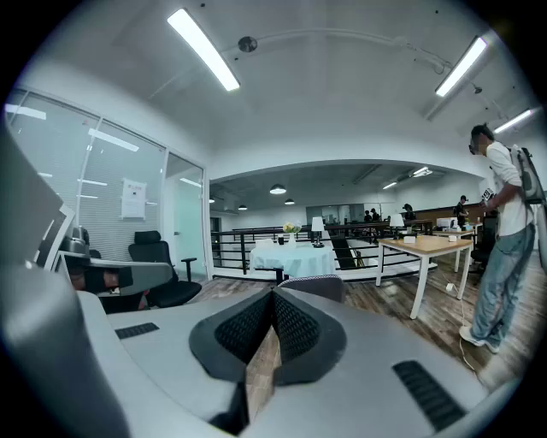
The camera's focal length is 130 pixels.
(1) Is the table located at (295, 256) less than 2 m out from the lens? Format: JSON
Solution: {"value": true}
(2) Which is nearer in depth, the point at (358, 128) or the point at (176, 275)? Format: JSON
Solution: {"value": "point at (176, 275)"}
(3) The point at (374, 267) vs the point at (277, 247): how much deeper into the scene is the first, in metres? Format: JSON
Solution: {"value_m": 0.33}
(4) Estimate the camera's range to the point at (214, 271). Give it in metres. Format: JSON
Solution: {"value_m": 2.57}
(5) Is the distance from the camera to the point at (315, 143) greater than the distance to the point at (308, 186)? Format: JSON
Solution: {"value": false}
